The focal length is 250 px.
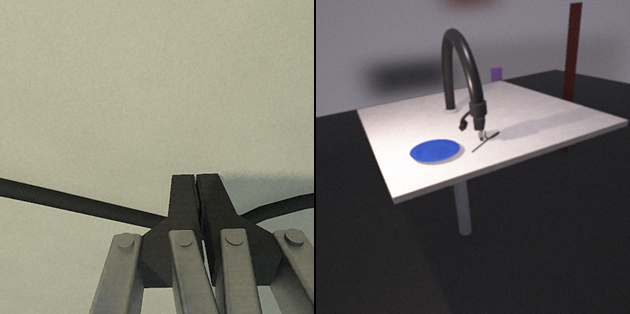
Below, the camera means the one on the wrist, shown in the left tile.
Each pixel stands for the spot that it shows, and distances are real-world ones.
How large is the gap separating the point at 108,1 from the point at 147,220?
2.89 inches

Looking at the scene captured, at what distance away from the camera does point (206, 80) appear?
0.07 m

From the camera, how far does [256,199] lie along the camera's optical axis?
0.10 metres

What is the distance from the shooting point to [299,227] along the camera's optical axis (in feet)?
0.39

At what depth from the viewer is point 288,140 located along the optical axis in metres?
0.09

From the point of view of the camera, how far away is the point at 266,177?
0.10 metres

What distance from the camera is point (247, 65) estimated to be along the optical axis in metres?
0.07

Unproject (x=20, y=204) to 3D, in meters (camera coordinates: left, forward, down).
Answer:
(0.052, 0.095, 0.018)

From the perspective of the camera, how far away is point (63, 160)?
0.09 metres

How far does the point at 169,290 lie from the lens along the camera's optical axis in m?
0.14

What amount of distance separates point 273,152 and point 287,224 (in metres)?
0.05

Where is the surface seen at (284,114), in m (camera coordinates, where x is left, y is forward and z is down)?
(-0.042, 0.081, -0.014)

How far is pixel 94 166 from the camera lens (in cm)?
8.7

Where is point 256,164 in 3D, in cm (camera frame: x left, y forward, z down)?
(-3.7, 9.3, 0.3)
